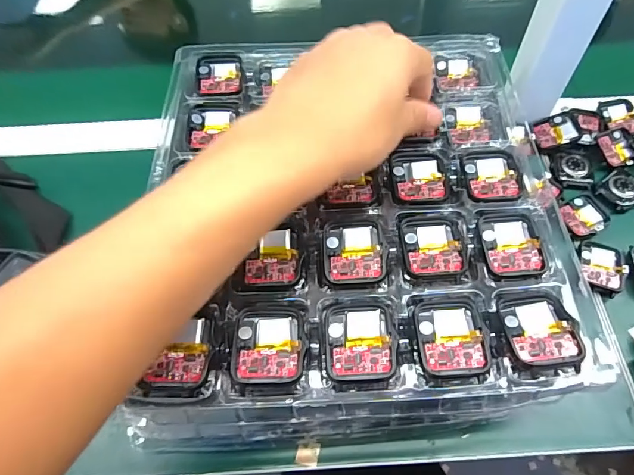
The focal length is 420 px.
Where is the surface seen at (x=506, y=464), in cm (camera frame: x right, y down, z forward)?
(40.1, 48.0, 86.2)

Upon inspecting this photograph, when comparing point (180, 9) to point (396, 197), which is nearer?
point (396, 197)

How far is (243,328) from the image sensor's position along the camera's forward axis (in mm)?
229

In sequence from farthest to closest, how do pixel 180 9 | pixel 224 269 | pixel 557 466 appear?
pixel 180 9 → pixel 557 466 → pixel 224 269

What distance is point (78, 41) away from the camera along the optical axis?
1.249 metres

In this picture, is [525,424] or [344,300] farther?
[525,424]

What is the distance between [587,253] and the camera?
34.0 centimetres

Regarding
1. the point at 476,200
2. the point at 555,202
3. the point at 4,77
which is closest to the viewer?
the point at 476,200

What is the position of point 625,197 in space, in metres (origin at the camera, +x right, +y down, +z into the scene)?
(0.283, -0.036, 0.366)

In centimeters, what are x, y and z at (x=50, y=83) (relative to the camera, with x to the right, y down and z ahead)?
(-77.3, -45.1, 127.7)

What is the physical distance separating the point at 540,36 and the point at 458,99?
0.102m

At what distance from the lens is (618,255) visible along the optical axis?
0.338 m

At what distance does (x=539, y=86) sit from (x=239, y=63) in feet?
0.889

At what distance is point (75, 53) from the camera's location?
1.267 m

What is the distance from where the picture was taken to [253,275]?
0.817ft

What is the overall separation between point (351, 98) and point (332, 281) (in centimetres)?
10.2

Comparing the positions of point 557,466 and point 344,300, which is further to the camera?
point 557,466

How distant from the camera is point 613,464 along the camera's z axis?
875 mm

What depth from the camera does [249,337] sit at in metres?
0.227

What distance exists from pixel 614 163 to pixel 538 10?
15.9 centimetres

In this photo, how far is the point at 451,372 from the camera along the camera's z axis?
21.5cm

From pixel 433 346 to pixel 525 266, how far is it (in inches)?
3.03

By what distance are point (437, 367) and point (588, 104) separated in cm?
36.9
